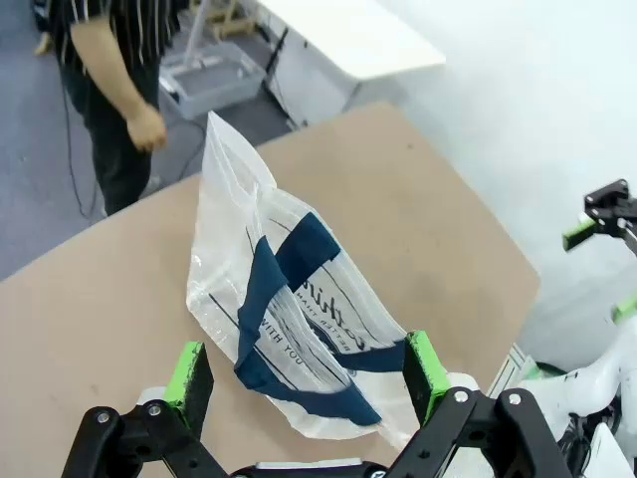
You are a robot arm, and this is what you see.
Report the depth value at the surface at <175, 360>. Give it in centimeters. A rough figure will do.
approx. 40 centimeters
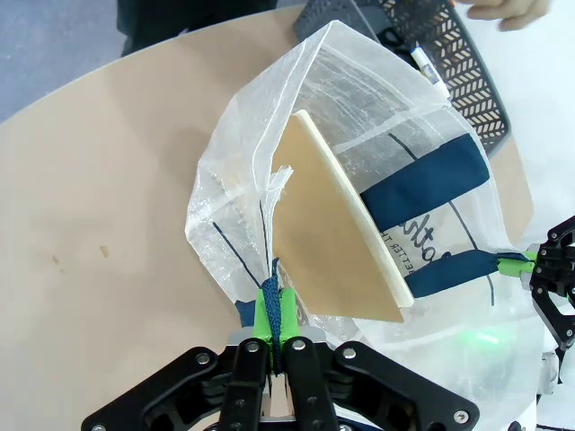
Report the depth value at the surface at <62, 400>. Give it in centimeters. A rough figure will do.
approx. 27 centimeters
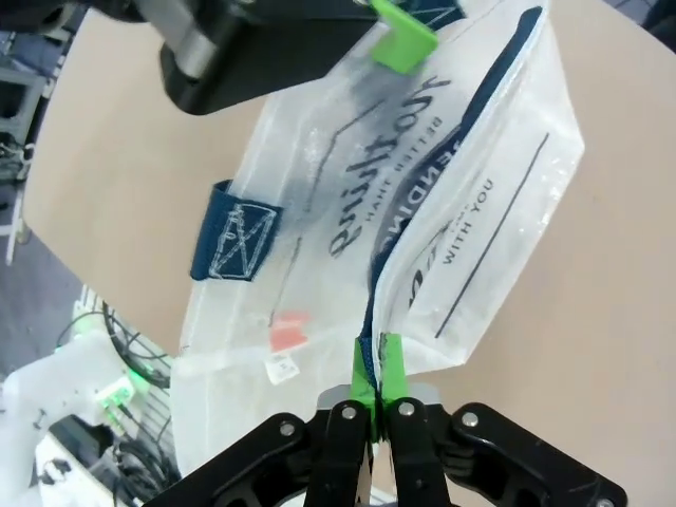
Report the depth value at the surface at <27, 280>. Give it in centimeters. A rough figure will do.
approx. 173 centimeters
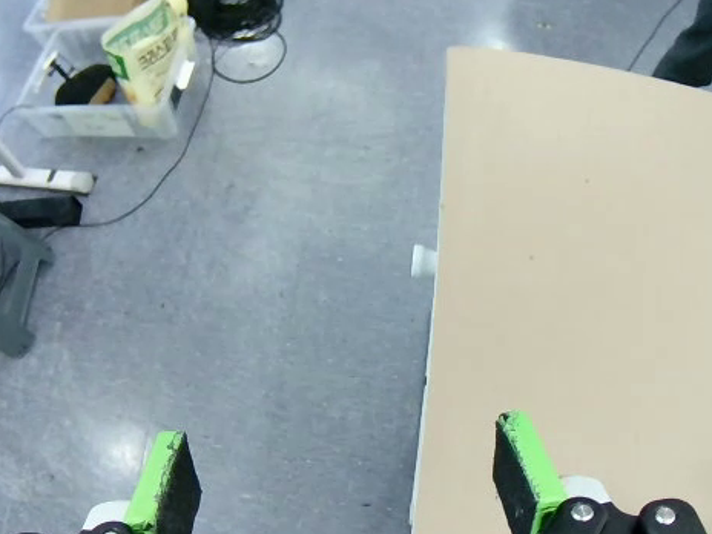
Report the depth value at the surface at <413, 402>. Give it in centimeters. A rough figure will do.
approx. 134 centimeters
